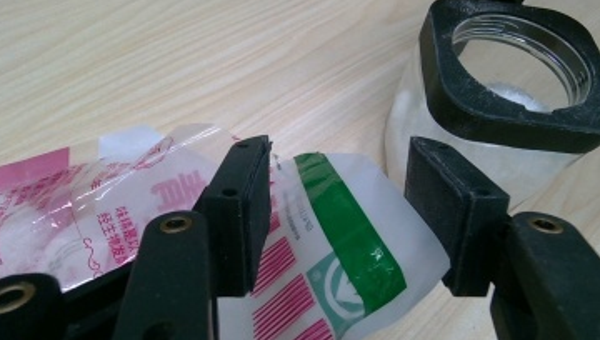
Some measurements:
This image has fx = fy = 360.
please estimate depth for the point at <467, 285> 0.083 meters.
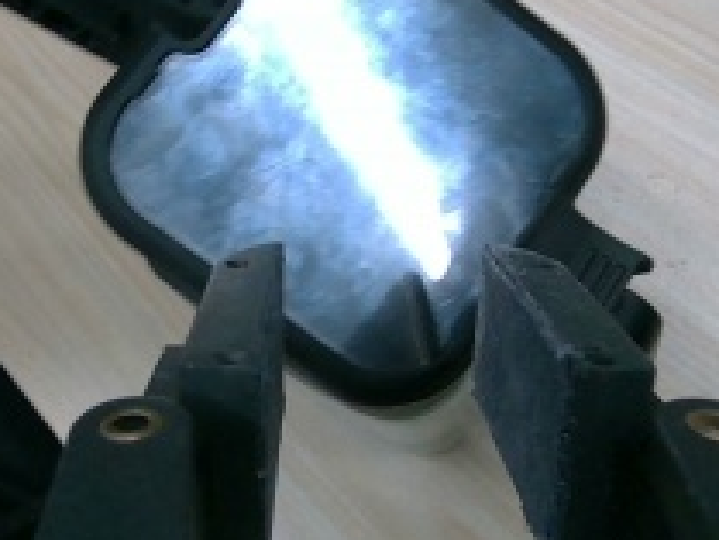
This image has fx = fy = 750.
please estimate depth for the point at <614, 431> 0.073 meters.
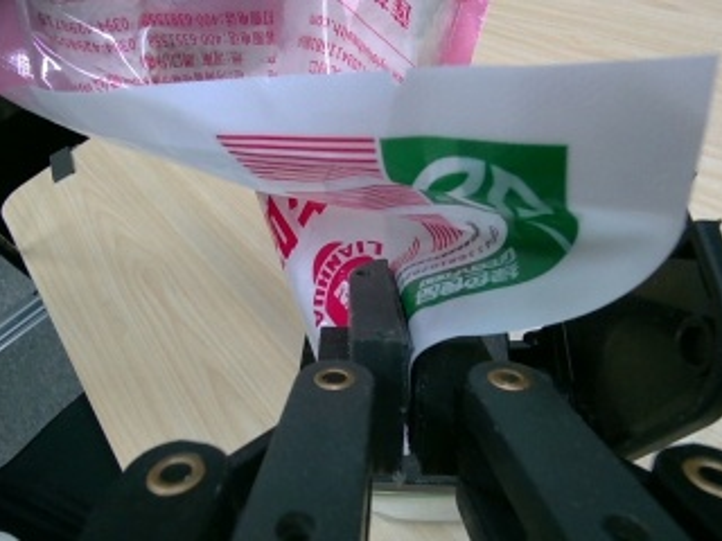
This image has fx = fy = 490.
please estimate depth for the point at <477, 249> 0.085 meters.
